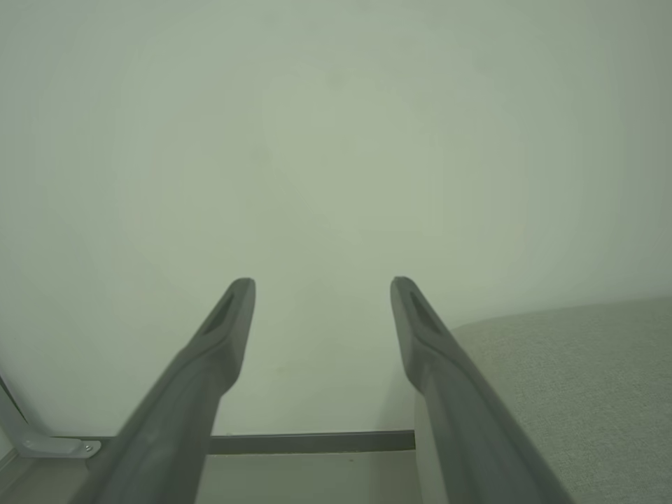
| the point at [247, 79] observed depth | 471 mm. |
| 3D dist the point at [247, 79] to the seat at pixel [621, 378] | 545 mm. |
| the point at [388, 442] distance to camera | 646 mm. |
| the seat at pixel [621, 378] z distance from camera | 304 mm. |
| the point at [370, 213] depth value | 508 mm. |
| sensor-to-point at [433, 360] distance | 78 mm. |
